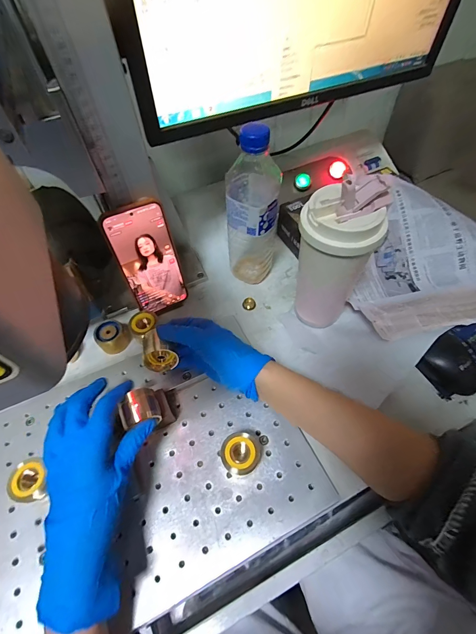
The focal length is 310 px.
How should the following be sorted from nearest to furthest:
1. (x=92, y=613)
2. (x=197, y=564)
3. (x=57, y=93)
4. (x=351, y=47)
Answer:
(x=92, y=613), (x=57, y=93), (x=197, y=564), (x=351, y=47)

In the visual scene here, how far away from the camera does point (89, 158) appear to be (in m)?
0.306

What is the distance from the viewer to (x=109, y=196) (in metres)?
0.345

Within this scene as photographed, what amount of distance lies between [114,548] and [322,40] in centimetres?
60.4

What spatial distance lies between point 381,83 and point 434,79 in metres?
0.450

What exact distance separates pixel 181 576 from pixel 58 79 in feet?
1.512

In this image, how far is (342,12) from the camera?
349 mm

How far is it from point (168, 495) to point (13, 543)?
0.529 ft

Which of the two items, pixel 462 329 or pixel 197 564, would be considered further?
pixel 462 329

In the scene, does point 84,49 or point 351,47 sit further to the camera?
point 351,47

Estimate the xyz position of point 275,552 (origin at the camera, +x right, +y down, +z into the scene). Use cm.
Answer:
(4.4, 27.5, 35.6)

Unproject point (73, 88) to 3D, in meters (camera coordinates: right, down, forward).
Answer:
(-0.142, -0.198, 0.264)

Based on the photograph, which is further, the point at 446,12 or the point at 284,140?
the point at 284,140

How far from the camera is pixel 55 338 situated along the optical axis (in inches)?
4.43

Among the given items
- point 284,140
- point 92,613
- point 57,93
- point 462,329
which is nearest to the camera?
point 92,613

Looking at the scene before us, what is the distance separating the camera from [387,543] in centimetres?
41.9

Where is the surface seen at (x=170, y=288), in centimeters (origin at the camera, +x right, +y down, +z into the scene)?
(-10.1, -4.2, 45.2)

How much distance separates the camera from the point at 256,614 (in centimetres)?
42.5

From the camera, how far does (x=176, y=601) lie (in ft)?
0.932

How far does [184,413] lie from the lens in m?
0.380

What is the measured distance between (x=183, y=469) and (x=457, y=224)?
0.534 metres

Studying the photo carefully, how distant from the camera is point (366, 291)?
0.448 meters

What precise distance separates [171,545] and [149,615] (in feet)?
0.174
